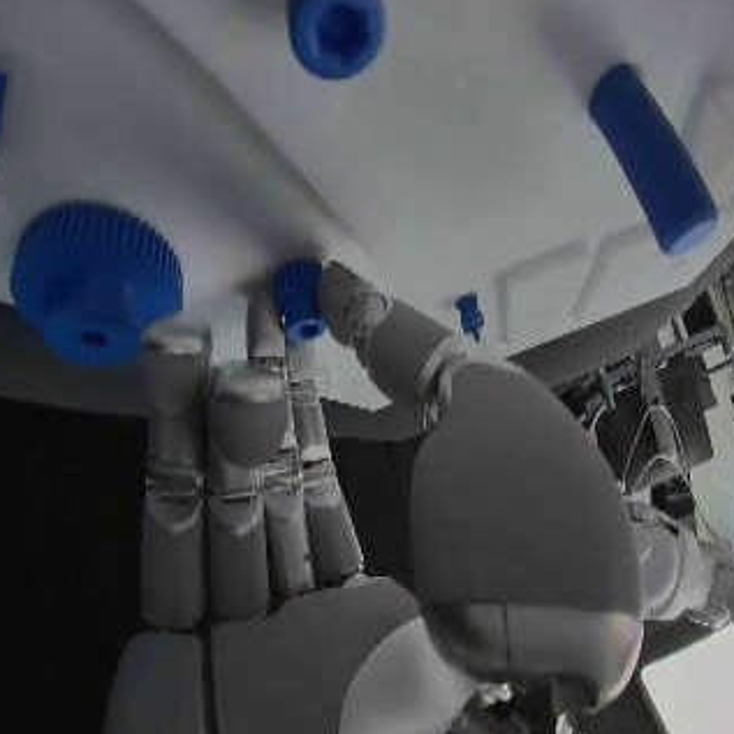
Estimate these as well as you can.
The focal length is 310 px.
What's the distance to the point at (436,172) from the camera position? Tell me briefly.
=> Its depth is about 0.088 meters.
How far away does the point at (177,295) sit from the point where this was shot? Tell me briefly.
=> Somewhere near 0.093 meters.
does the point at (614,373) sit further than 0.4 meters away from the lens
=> yes
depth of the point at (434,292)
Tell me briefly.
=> About 0.161 meters.
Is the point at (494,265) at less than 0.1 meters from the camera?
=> no
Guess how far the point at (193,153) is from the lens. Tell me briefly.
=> I'd say 0.067 meters.
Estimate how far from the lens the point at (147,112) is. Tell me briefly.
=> I'd say 0.053 meters.
